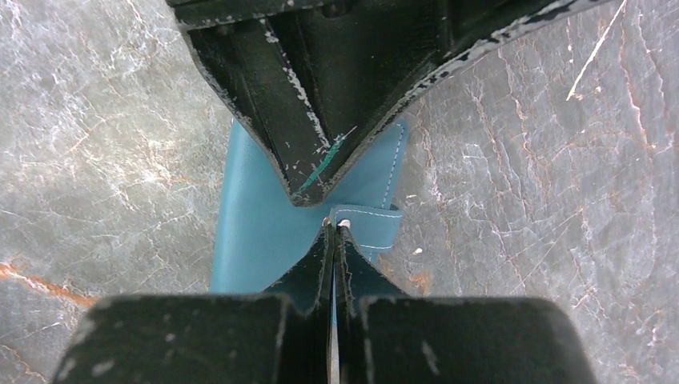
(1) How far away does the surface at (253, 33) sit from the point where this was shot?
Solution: 89 millimetres, roughly.
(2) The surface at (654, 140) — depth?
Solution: Depth: 226 millimetres.
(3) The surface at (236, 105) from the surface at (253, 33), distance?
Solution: approx 21 millimetres
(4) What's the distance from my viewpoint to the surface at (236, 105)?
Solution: Somewhere near 101 millimetres.
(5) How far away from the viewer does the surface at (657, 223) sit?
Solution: The surface at (657, 223) sits about 250 millimetres away.
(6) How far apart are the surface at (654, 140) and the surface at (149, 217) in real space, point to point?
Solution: My estimate is 303 millimetres.
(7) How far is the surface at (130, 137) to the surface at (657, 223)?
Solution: They're about 339 millimetres apart.
